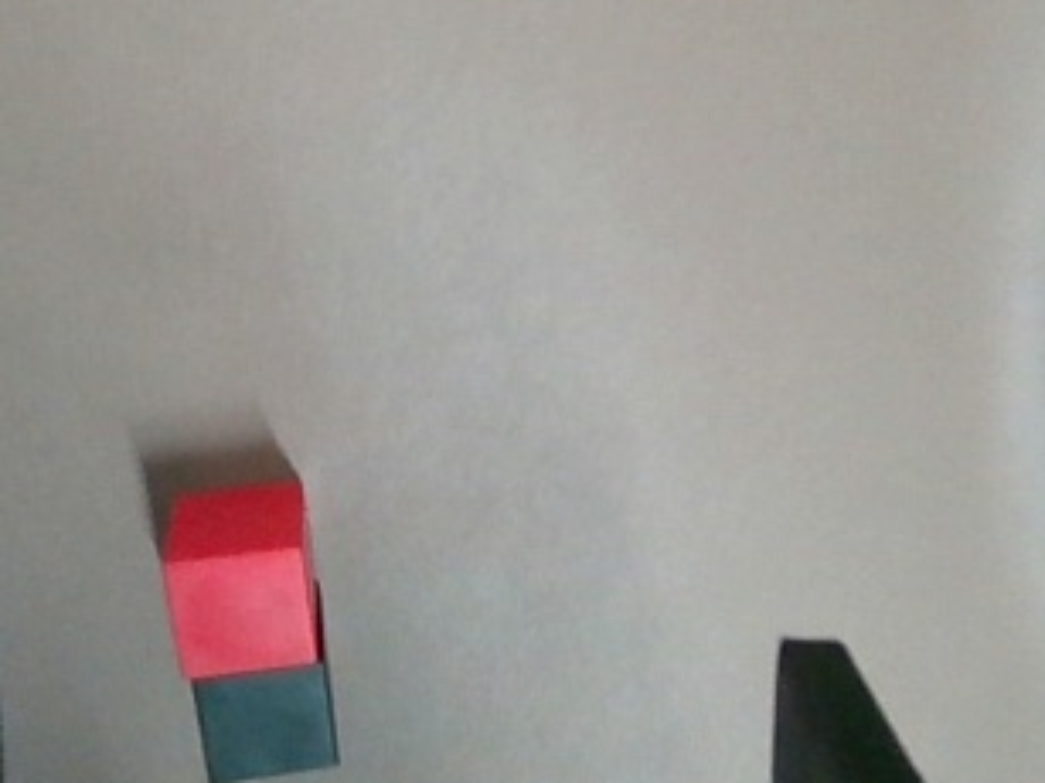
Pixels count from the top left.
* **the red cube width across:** 36 mm
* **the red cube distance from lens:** 333 mm
